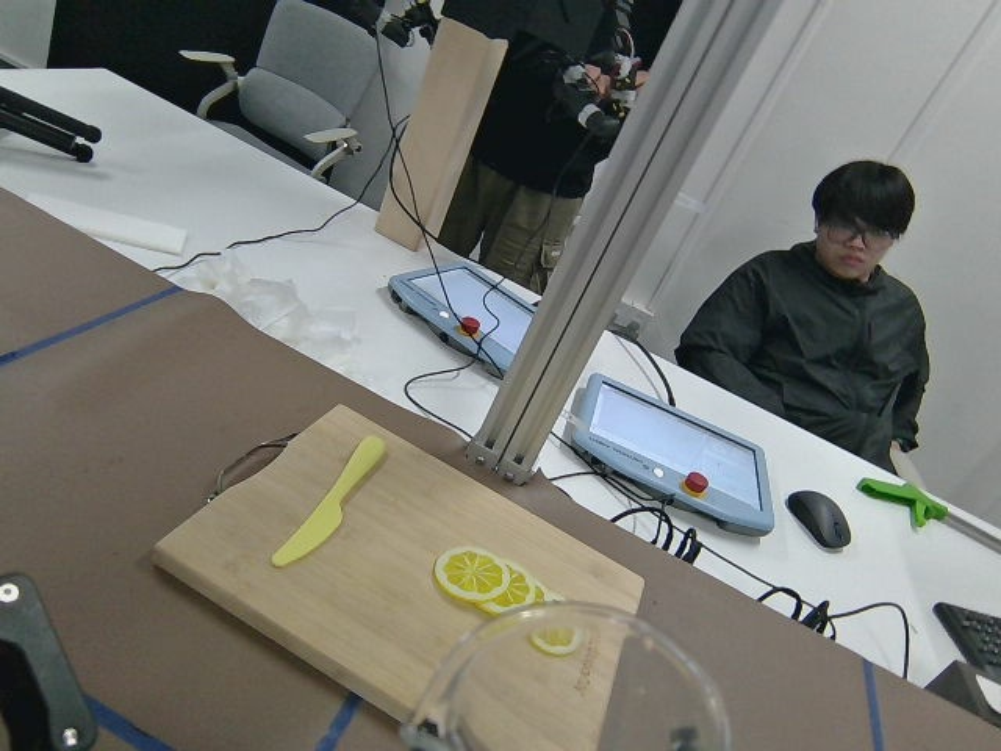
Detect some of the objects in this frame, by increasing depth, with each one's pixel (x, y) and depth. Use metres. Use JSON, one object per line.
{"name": "wooden cutting board", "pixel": [366, 609], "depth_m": 0.512}
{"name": "yellow knife", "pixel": [326, 518], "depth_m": 0.560}
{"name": "lemon slice", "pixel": [466, 573], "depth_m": 0.565}
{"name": "lemon slice", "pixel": [523, 589], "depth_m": 0.566}
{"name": "crumpled plastic bag", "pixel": [276, 309], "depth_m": 0.911}
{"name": "black computer mouse", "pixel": [820, 515], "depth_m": 1.046}
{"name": "black tripod", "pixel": [21, 114], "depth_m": 1.075}
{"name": "wooden board", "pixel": [463, 64], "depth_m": 1.194}
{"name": "green clamp", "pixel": [923, 507], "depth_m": 1.218}
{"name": "gray office chair", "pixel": [313, 66], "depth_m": 2.329}

